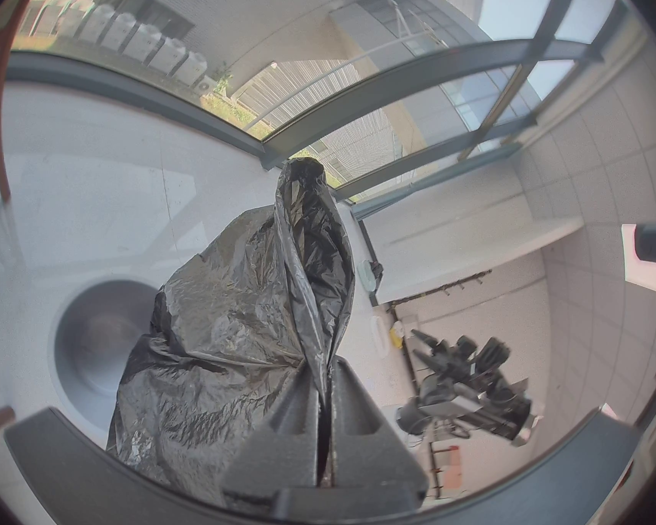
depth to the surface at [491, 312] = 107.7 in
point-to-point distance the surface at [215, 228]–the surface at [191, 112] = 20.8 in
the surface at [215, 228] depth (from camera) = 27.1 in
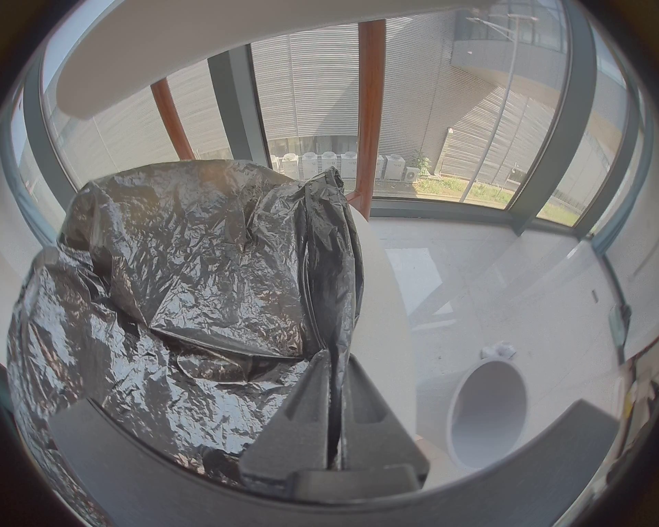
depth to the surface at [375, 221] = 33.1 in
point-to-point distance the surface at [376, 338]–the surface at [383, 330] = 0.3 in
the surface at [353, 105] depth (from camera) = 19.6 in
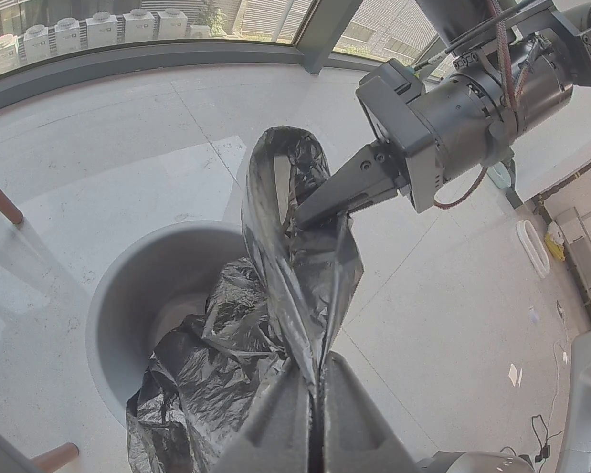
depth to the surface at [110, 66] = 21.5 in
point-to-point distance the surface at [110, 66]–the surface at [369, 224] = 36.8 in
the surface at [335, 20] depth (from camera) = 31.4 in
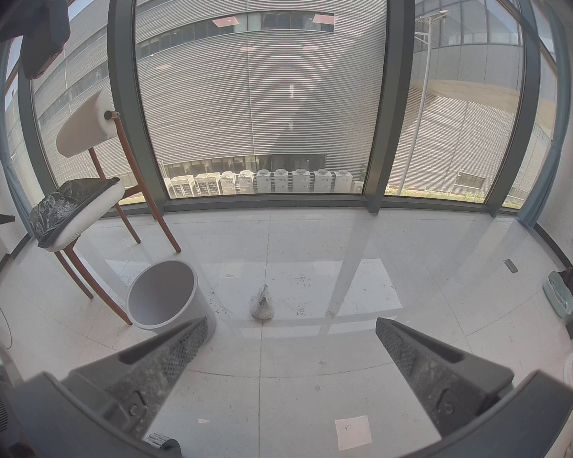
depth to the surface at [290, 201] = 44.9 in
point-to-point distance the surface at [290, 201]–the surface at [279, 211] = 3.9 in
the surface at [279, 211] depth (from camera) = 44.4 in
